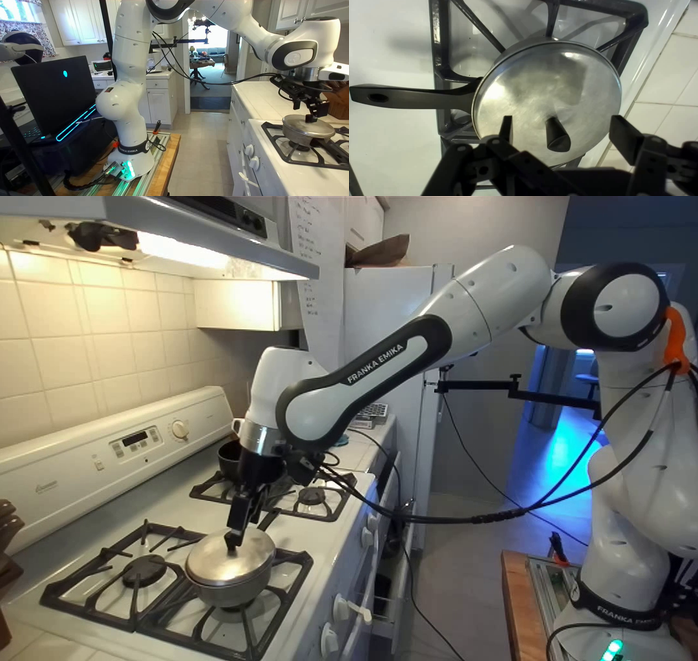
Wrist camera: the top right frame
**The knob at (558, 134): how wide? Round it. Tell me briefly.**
The knob at (558, 134) is approximately 2 cm in width.

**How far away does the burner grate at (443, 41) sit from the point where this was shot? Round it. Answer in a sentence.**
The range from the camera to the burner grate at (443, 41) is 24 cm.

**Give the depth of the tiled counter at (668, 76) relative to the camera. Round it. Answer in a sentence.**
Relative to the camera, the tiled counter at (668, 76) sits at a depth of 32 cm.

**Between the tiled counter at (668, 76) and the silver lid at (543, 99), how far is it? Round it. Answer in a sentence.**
The tiled counter at (668, 76) lies at a distance from the silver lid at (543, 99) of about 25 cm.

